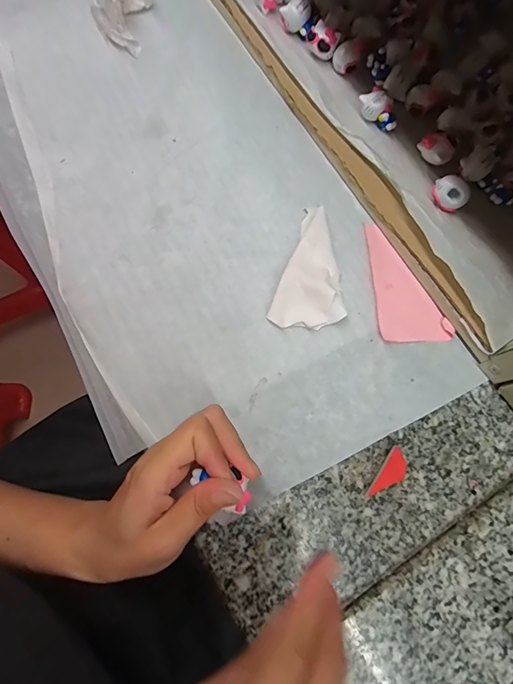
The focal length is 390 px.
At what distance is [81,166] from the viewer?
318 mm

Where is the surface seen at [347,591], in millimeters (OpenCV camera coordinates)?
(59, 161, 249)

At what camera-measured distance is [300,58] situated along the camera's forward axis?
0.345 meters

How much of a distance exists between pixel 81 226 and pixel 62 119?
4.21 inches

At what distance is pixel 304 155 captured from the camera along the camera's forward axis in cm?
33.3

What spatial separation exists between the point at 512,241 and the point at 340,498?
23.6 cm

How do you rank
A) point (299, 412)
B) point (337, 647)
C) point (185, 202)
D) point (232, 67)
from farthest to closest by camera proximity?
point (232, 67)
point (185, 202)
point (299, 412)
point (337, 647)

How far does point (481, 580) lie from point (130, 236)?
0.350 meters

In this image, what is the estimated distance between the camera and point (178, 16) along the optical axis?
1.167 ft

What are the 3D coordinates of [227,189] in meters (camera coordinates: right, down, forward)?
(-0.024, -0.126, 0.320)

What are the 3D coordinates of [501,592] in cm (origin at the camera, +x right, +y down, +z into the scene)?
(16.2, 16.6, 25.6)

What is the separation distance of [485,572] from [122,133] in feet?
1.411

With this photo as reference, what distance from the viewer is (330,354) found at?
28.6 cm

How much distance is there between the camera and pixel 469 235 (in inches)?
11.70

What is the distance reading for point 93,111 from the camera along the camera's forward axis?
1.083 feet

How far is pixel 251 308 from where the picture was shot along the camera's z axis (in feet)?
0.957

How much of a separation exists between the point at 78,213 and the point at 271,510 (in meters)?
0.265

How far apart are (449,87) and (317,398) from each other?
281mm

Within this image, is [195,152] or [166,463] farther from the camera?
[195,152]

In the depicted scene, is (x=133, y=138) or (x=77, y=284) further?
(x=133, y=138)

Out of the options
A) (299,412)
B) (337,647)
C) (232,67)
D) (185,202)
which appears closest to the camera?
(337,647)

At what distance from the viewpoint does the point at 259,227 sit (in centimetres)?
31.0

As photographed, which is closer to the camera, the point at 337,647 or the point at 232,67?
the point at 337,647
